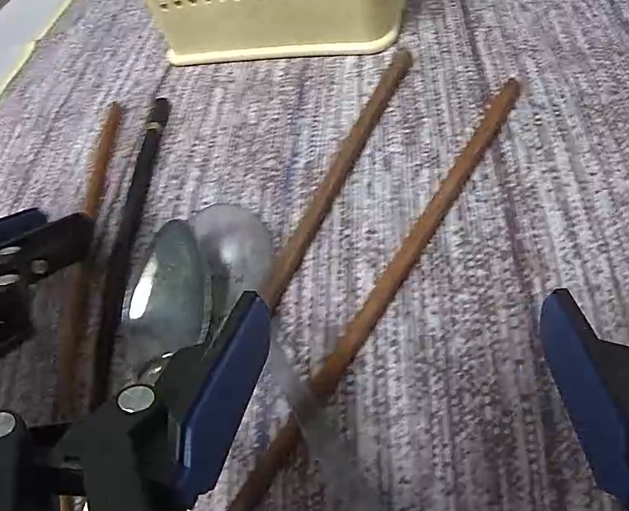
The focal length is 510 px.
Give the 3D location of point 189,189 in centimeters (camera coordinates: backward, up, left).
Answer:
(-21.0, 2.6, 5.3)

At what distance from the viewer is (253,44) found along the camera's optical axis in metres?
0.244

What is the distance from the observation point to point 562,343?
9.8 cm

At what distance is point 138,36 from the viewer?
30.0 cm

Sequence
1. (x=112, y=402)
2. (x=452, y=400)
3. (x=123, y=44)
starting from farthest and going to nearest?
(x=123, y=44) → (x=452, y=400) → (x=112, y=402)

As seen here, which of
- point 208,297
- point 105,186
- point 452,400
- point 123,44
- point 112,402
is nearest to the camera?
point 112,402

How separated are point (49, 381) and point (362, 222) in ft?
0.450

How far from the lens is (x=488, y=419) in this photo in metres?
0.132

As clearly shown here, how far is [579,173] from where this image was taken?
164mm

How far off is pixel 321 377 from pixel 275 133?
0.110 metres

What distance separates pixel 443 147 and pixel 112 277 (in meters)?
0.139

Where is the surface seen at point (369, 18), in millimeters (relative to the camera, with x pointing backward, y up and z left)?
(-217, 109, -24)

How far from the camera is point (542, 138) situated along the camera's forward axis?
177mm

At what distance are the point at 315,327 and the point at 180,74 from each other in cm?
17.2

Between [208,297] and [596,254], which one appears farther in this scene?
[208,297]

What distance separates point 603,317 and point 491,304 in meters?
0.036

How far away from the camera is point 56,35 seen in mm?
344

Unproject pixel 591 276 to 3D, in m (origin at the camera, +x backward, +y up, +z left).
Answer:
(-0.144, -0.009, -0.086)

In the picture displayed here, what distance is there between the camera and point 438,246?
16.5 centimetres

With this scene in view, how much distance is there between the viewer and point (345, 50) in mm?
231

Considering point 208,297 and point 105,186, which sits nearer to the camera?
point 208,297

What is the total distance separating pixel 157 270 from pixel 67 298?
0.200 feet

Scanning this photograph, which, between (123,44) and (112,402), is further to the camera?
(123,44)
